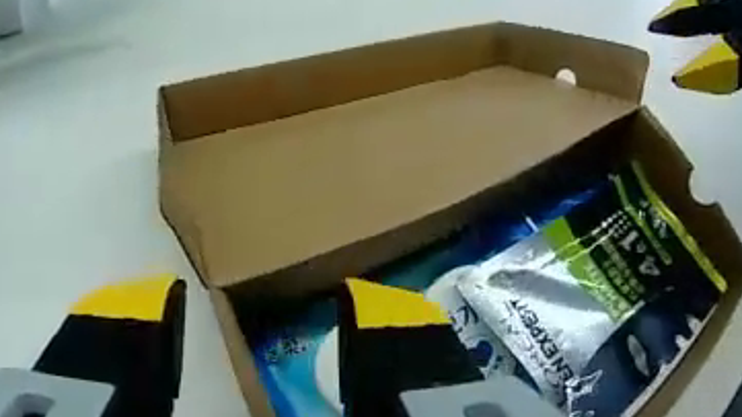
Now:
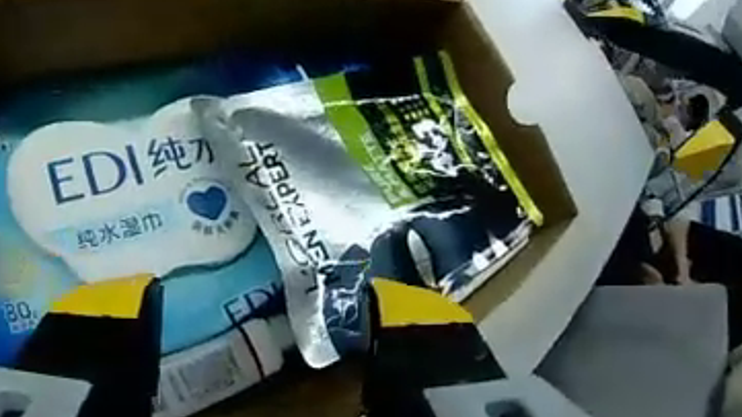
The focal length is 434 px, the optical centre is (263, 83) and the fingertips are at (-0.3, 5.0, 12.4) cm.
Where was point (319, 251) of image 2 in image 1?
[566, 371]
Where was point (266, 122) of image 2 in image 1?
[514, 279]
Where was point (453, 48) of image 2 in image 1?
[639, 153]
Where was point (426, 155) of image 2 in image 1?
[634, 263]
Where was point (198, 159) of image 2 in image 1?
[466, 322]
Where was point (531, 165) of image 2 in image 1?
[715, 240]
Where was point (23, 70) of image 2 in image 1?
[310, 287]
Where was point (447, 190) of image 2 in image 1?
[653, 289]
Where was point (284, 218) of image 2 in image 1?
[538, 354]
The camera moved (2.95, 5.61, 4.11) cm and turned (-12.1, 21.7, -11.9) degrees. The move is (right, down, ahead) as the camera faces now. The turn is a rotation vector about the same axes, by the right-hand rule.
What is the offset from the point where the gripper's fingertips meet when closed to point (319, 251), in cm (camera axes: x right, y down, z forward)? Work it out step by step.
Same point in image 1: (566, 371)
Lens distortion: too large to triangulate
Estimated depth ≈ 14.8 cm
Right of the camera ≈ 2.0 cm
Down from the camera ≈ 6.1 cm
From the fingertips = (right, down, depth) − fingertips = (2.0, 6.1, 14.8) − (-0.3, 5.0, 12.4) = (2.3, 1.1, 2.4) cm
Would the fingertips close on that exact spot? no
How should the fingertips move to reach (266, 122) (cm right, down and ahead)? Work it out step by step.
Same point in image 1: (514, 279)
Lens distortion: too large to triangulate
Estimated depth ≈ 18.5 cm
Right of the camera = (x − centre x) × depth / focal length = (266 − 263) × 18.5 / 434 = 0.1 cm
Down from the camera = (y − centre y) × depth / focal length = (122 − 83) × 18.5 / 434 = 1.7 cm
From the fingertips = (right, down, depth) − fingertips = (0.1, 1.7, 18.5) − (-0.3, 5.0, 12.4) = (0.4, -3.3, 6.1) cm
Would the fingertips close on that exact spot? no
